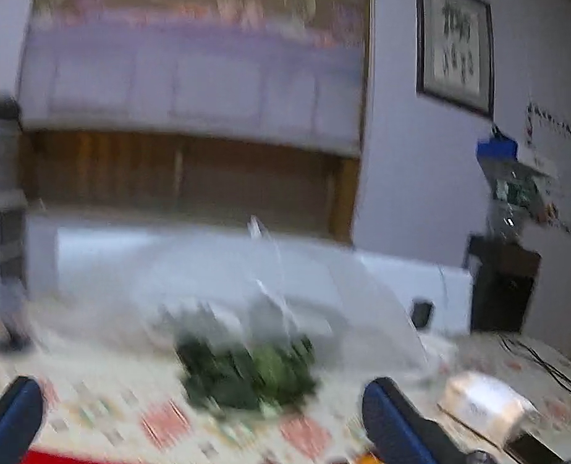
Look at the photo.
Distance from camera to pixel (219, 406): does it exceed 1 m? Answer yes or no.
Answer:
No
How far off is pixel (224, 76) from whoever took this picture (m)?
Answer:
1.46 m
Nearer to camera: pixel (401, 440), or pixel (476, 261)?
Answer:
Pixel (401, 440)
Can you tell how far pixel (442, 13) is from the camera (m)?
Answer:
1.60 m
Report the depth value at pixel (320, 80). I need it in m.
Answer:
1.55 m
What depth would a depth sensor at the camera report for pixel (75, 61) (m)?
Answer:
1.33 m
